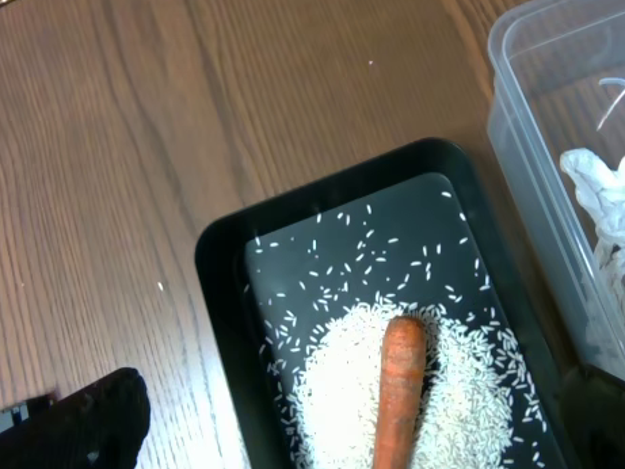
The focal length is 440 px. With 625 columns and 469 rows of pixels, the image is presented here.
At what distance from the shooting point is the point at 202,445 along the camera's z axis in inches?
12.48

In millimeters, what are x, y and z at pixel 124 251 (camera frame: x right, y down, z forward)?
(-146, 13, 357)

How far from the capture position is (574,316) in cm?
24.9

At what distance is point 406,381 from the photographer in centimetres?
26.1

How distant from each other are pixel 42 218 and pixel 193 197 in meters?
0.134

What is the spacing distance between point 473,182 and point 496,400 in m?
0.139

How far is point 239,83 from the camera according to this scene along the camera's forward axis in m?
0.355

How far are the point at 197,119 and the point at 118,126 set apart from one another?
70 millimetres

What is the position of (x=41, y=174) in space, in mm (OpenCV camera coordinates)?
(-226, -51, 388)

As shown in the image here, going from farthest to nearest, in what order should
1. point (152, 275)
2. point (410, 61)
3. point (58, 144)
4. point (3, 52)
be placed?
point (3, 52), point (58, 144), point (152, 275), point (410, 61)

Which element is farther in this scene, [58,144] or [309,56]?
[58,144]

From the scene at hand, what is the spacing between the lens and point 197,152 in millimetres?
354

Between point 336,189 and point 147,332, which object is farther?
point 147,332

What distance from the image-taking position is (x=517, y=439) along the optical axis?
0.264 metres

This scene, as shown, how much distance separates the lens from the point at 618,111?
0.918 ft

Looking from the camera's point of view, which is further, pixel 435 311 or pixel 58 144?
pixel 58 144

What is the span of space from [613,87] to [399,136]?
0.150m

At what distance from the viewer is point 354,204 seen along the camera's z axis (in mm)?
312

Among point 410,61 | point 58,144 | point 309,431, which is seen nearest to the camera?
point 309,431

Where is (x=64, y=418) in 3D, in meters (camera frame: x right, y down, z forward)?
(-0.040, 0.030, 0.075)

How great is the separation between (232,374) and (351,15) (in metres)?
0.277

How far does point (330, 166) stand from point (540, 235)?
0.497 ft

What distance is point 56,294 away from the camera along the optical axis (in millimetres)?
366
